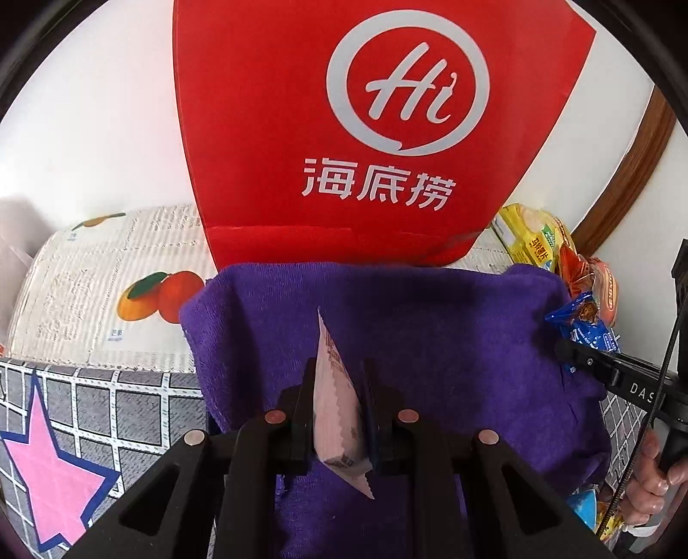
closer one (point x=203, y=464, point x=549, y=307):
point x=203, y=464
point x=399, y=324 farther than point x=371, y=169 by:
5.2 cm
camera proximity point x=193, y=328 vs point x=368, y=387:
point x=368, y=387
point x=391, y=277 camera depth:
17.9 cm
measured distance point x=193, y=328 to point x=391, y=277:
13.2 cm
